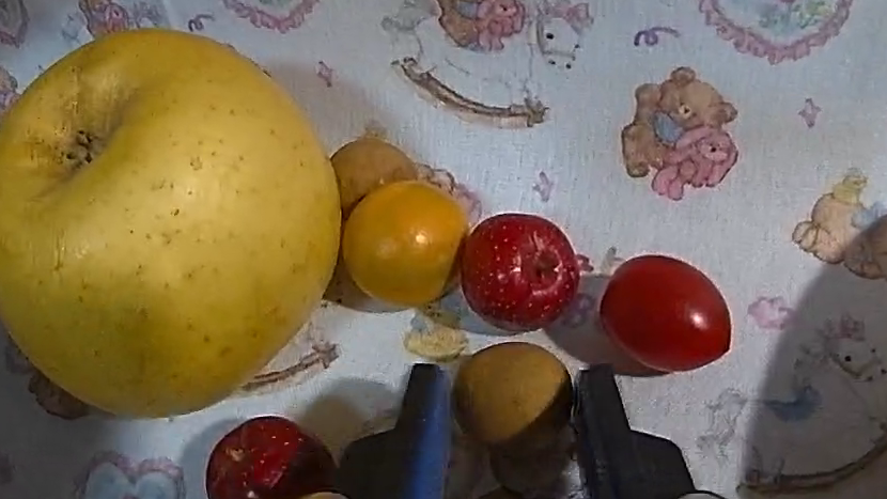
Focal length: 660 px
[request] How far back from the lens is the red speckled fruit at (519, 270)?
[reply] 13.7 cm.
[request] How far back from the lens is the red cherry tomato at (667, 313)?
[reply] 12.9 cm.
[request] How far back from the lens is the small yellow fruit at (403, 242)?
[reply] 14.3 cm.
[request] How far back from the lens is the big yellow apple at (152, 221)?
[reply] 9.8 cm.
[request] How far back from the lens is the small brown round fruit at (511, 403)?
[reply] 11.7 cm.
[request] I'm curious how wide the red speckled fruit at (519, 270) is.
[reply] 2.7 cm.
